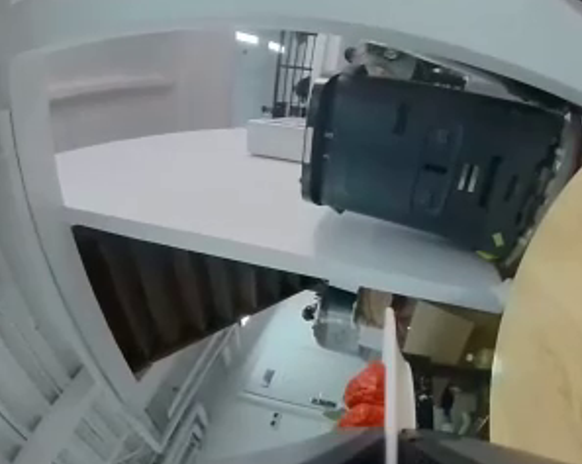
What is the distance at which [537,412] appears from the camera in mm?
248

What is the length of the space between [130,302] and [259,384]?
2.077 meters

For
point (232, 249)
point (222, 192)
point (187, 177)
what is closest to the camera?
point (232, 249)

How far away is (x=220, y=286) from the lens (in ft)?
8.437

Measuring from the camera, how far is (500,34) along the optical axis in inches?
18.63

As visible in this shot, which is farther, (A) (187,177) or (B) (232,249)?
(A) (187,177)

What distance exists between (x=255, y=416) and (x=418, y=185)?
10.649ft

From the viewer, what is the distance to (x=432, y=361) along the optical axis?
35.67 inches

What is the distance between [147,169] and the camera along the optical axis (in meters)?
2.036

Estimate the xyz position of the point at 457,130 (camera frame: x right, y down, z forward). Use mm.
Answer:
(524, -360, 866)

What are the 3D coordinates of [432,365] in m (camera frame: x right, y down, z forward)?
(0.471, 0.465, 0.878)

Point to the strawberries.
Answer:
(363, 398)

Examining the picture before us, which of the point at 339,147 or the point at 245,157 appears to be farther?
the point at 245,157

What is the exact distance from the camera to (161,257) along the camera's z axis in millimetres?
2209

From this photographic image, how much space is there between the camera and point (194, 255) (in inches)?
91.59

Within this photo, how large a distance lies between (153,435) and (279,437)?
134.1 cm

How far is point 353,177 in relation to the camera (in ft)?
3.498

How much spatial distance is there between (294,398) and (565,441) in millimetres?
3586
